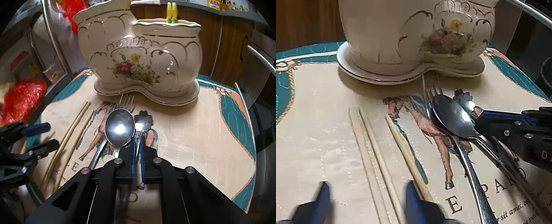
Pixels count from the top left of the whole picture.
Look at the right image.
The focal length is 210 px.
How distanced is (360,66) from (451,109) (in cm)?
9.8

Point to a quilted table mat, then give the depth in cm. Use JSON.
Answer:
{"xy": [288, 152], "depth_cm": 13.7}

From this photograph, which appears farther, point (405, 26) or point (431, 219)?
point (405, 26)

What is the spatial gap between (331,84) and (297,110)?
0.161ft

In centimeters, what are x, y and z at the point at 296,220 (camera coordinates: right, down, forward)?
(-5.0, 4.8, 7.0)

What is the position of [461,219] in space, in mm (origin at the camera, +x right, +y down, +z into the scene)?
(39, 76, 133)

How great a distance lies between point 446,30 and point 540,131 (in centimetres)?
12.2

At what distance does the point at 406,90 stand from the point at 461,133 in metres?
0.07

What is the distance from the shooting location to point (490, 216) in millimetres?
138

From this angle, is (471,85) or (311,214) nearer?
(311,214)

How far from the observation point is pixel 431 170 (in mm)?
157

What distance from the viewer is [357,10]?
14.9cm

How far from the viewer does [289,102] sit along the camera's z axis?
0.17 meters

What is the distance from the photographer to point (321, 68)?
0.714ft

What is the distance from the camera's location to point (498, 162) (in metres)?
0.18

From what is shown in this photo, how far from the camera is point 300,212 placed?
3.03 inches

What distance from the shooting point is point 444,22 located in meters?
0.18

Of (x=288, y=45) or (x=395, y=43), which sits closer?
(x=395, y=43)
